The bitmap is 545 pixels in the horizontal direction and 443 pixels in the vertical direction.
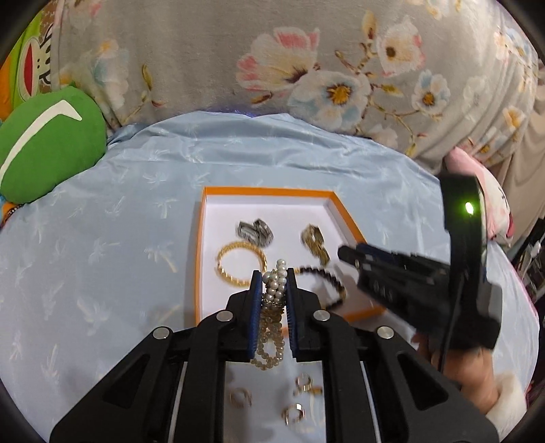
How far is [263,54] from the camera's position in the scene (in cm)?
35.3

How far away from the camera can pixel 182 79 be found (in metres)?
0.369

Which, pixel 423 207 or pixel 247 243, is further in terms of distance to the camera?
pixel 423 207

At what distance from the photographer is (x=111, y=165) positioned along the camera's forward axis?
318mm

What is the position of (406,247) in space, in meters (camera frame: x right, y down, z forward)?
(0.230, 0.045, 0.305)

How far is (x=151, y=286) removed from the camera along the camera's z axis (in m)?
0.189

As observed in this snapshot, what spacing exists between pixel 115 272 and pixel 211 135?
0.347m

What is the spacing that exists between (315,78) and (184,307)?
523 mm

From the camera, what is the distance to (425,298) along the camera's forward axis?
0.307 ft

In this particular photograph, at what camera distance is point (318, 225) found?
1.020 ft

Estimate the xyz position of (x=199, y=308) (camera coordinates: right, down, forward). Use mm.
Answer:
(-66, 78, 169)

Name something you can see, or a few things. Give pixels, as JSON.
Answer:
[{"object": "pearl bracelet", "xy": [277, 283]}]

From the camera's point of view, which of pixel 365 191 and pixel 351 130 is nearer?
pixel 365 191

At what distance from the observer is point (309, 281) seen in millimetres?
234

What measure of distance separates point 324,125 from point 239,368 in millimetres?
569

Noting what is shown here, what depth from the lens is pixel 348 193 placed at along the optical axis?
395 mm

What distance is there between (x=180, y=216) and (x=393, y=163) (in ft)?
1.802

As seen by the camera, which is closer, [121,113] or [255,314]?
[255,314]
